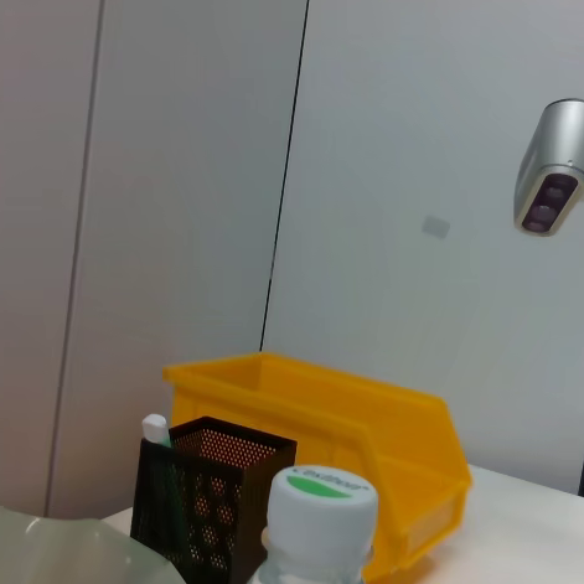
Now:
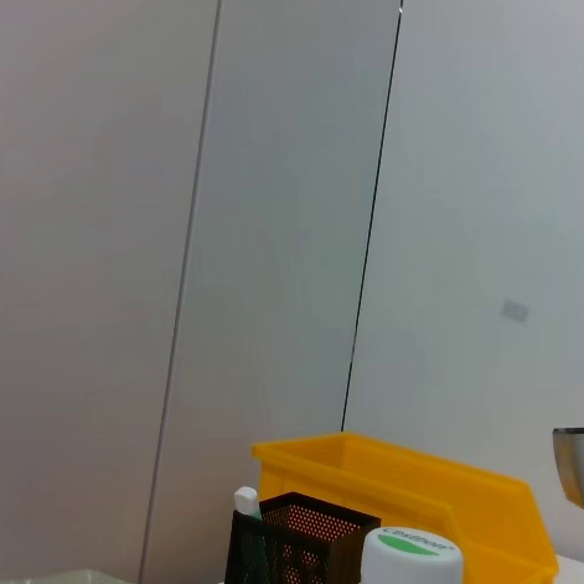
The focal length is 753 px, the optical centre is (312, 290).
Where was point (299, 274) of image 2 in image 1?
[213, 188]
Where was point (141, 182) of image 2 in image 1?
[29, 82]
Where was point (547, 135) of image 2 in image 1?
[471, 44]
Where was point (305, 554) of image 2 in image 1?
[217, 482]
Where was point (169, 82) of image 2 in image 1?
out of view
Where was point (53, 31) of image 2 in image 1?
out of view
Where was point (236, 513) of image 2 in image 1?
[144, 442]
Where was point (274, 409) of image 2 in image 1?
[189, 330]
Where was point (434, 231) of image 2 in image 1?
[355, 144]
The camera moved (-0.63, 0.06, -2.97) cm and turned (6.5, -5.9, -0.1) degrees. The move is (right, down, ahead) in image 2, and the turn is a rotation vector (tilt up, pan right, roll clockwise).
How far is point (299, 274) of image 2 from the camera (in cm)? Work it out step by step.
Match in image 1: (213, 188)
Lens distortion: small
Corrected for the turn = (213, 188) rotated by (-6.5, 5.9, 0.1) degrees = (292, 274)
Parallax in x = 292 − 299 = -7 px, too small to triangulate
Depth by eye ≈ 79.9 cm
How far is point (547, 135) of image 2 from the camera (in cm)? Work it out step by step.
Match in image 1: (471, 44)
Lens distortion: small
Corrected for the turn = (471, 44) rotated by (-6.5, 5.9, 0.1) degrees = (548, 131)
Parallax in y = 131 − 135 = -4 px, too small to triangulate
Depth by eye ≈ 88.2 cm
